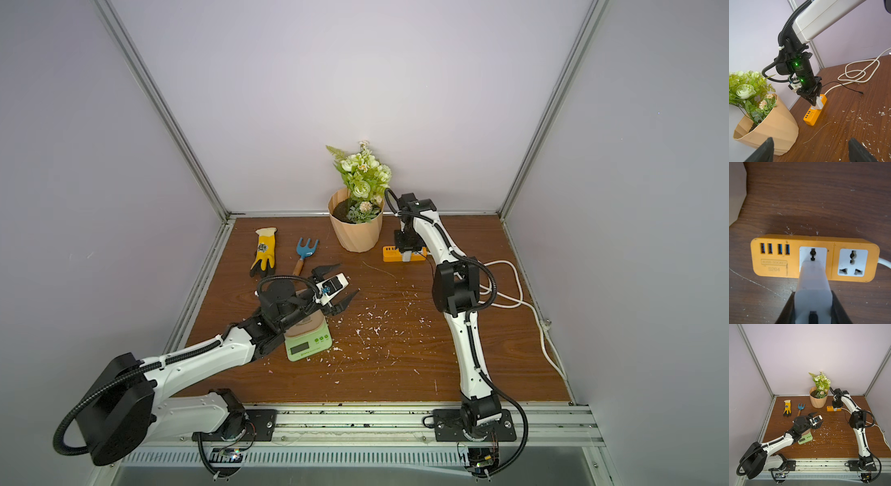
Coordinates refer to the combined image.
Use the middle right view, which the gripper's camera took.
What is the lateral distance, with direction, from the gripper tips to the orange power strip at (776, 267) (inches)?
left 1.7 inches
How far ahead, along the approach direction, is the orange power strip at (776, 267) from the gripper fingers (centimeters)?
3.2 centimeters
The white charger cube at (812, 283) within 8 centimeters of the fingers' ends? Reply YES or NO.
YES
